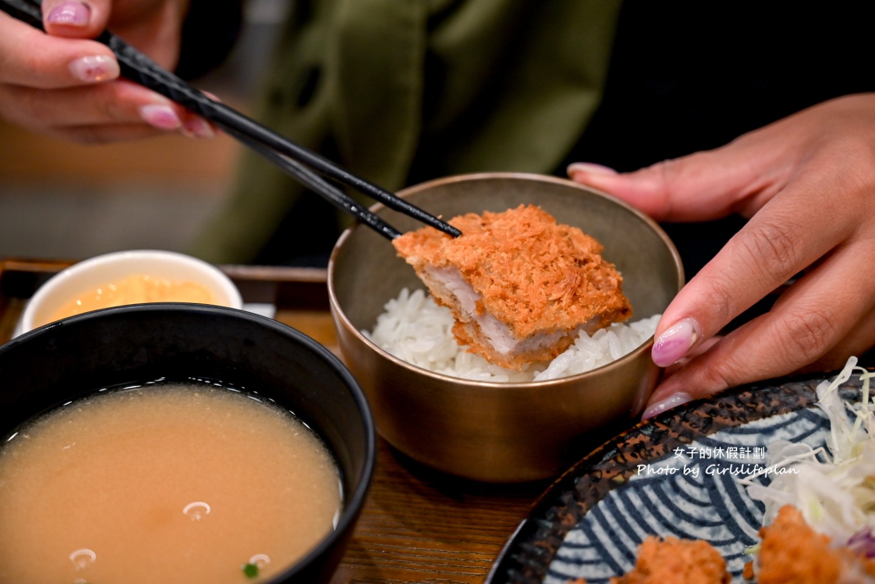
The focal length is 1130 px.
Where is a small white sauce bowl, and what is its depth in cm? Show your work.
Pixel: (123, 270)
Edge pixels: (31, 298), (218, 268)
Span in pixels = √((218 - 31)² + (298 - 268)²) = 189 px
True span ≈ 7.1 cm
Distance = focal length · true span / span in pixels = 1130 · 7.1 / 189 = 42.4 cm
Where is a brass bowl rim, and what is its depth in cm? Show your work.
Pixel: (480, 382)
Edge pixels: (330, 295), (681, 272)
Span in pixels = √((681 - 330)² + (295 - 272)²) = 352 px
True span ≈ 10.6 cm
Distance = focal length · true span / span in pixels = 1130 · 10.6 / 352 = 34.0 cm
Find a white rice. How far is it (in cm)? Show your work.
Pixel: (443, 356)
Edge pixels: (362, 332), (646, 340)
Span in pixels = √((646 - 362)² + (340 - 332)²) = 284 px
True span ≈ 9.6 cm
Distance = focal length · true span / span in pixels = 1130 · 9.6 / 284 = 38.2 cm
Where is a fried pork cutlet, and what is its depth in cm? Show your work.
Pixel: (517, 282)
Edge pixels: (398, 253), (631, 312)
Span in pixels = √((631 - 398)² + (312 - 253)²) = 240 px
True span ≈ 7.6 cm
Distance = focal length · true span / span in pixels = 1130 · 7.6 / 240 = 35.8 cm
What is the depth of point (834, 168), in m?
0.375
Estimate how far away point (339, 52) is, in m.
0.476
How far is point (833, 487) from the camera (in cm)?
32.3
